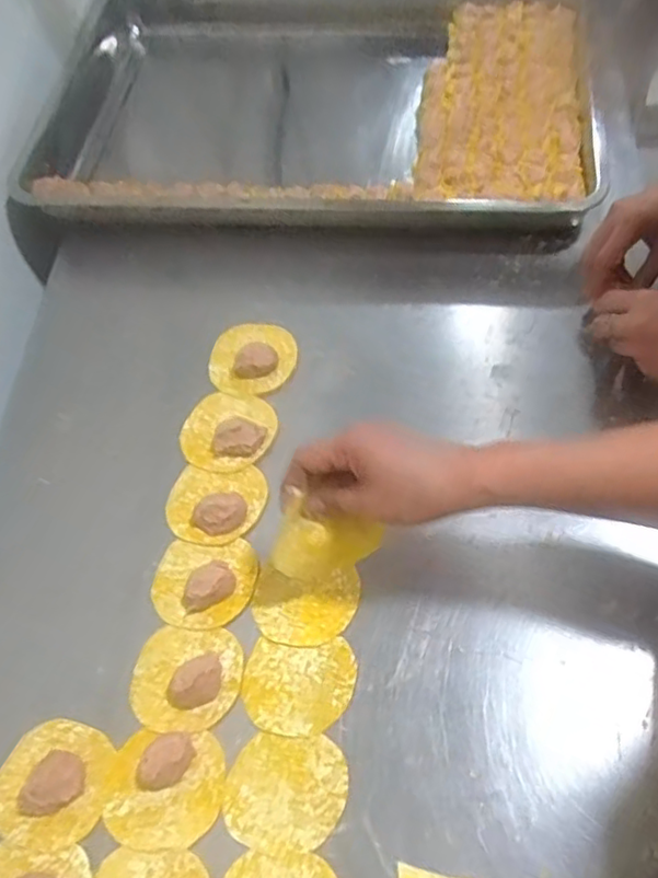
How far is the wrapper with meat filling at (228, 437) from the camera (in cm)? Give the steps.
Edge pixels: (180, 431), (277, 431)
Physical size ≈ 8.2 cm
Size in pixels = 277 − 180 = 97 px
Focal length ≈ 690 px
Depth = focal length × physical size ÷ size in pixels = 690 × 8.2 ÷ 97 = 58.3 cm
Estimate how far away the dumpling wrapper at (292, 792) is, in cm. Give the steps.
Edge pixels: (223, 794), (348, 793)
Physical size ≈ 8.3 cm
Size in pixels = √((348 − 223)² + (794 − 793)²) = 125 px
Depth = focal length × physical size ÷ size in pixels = 690 × 8.3 ÷ 125 = 45.8 cm
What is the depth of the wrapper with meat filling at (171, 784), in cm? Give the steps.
Edge pixels: (105, 805), (221, 805)
Physical size ≈ 7.6 cm
Size in pixels = 221 − 105 = 116 px
Depth = focal length × physical size ÷ size in pixels = 690 × 7.6 ÷ 116 = 45.2 cm
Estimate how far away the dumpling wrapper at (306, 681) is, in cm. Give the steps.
Edge pixels: (241, 684), (356, 684)
Physical size ≈ 8.2 cm
Size in pixels = 356 − 241 = 115 px
Depth = focal length × physical size ÷ size in pixels = 690 × 8.2 ÷ 115 = 49.2 cm
